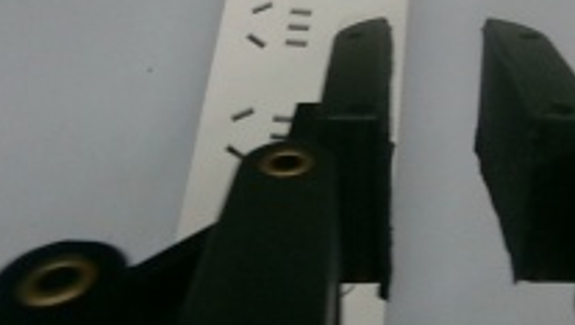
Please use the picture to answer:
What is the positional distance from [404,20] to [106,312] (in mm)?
173

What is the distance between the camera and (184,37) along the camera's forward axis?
0.26 m

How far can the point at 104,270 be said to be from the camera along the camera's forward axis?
0.226 ft

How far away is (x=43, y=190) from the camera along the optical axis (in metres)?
0.24

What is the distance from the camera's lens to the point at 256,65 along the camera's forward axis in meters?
0.21

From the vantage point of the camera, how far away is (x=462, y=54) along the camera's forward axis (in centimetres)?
24.2

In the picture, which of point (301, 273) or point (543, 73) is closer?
point (301, 273)

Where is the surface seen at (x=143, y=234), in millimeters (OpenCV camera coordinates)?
(-50, 25, 234)

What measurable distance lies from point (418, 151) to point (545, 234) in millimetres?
152

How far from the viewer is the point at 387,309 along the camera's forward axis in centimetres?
21.7

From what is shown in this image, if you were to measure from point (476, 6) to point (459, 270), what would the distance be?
112 mm

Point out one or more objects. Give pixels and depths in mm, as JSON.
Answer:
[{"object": "power strip", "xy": [293, 43], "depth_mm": 217}]

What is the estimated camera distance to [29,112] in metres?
0.26

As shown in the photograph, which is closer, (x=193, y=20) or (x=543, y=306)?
(x=543, y=306)

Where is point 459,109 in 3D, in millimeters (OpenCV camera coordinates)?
(69, -21, 235)

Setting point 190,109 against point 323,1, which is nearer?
point 323,1

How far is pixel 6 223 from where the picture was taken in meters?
0.24

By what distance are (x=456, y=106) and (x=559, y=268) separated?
0.520ft
